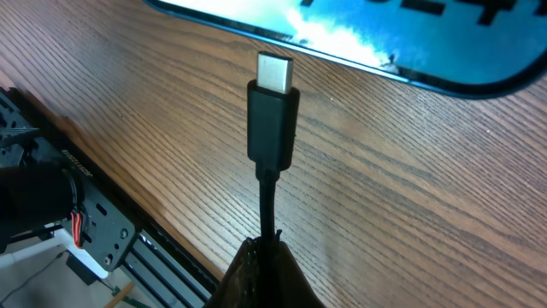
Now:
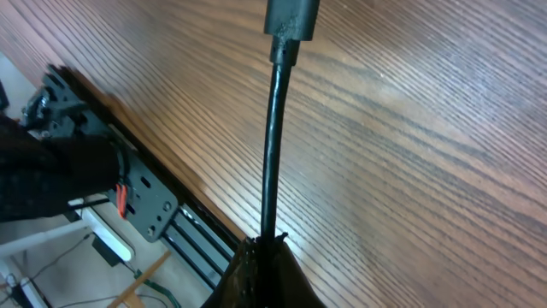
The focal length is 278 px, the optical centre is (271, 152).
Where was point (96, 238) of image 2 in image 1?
[70, 256]
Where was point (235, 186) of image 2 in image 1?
[194, 209]
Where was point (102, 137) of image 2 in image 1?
[54, 164]
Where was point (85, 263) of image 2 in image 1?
[59, 284]
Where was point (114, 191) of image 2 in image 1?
[68, 220]
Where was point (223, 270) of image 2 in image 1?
[185, 297]
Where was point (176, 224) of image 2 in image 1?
[135, 251]
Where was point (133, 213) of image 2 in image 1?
[90, 242]
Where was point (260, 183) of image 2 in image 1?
[219, 206]
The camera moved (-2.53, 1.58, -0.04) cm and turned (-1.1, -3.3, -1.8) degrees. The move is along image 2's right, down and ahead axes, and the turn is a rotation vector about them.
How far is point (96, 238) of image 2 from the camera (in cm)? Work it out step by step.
In image 1: (70, 256)
Lens distortion: small
With the camera's turn undone = (70, 256) rotated by (1.1, 3.3, 1.8) degrees = (92, 240)
Shift in x = 92 - 96 = -4 px, too small to triangulate
Depth by eye: about 166.3 cm
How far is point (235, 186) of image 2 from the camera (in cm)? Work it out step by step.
In image 1: (194, 209)
Lens distortion: small
With the camera's turn undone = (194, 209) rotated by (1.1, 3.3, 1.8) degrees = (210, 201)
Shift in x = 210 - 235 = -25 px
Pixels from centre = 210 - 271 = -61 px
Depth = (focal length * move right - pixels from centre * move ahead) / shift = (278 * (-2.53) - (-61) * (-0.04)) / (-25) = (-703.34 - 2.44) / (-25) = -705.78 / (-25) = 28.2 cm
